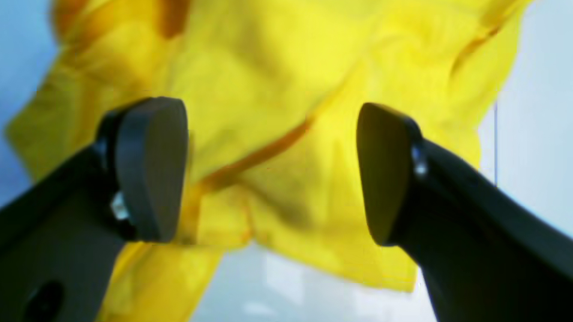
Depth estimate for pixel (478,143), please. Answer: approx. 0.227m
What is the depth value of pixel (251,303)? Answer: approx. 0.220m
Can you see whether pixel (231,178) or pixel (70,295) is farther from the camera? Answer: pixel (231,178)
From this vantage point, how far off is pixel (261,244)? Answer: approx. 0.219m
Pixel (416,155) vs pixel (137,300), which is nearer the lens? Answer: pixel (416,155)
